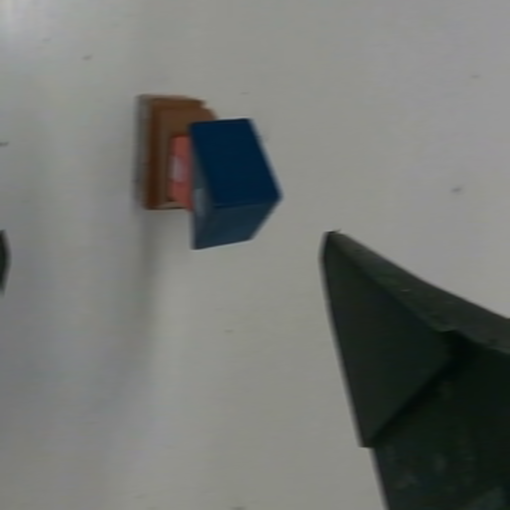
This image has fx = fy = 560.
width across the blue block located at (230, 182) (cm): 3.4
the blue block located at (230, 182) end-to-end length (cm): 5.3
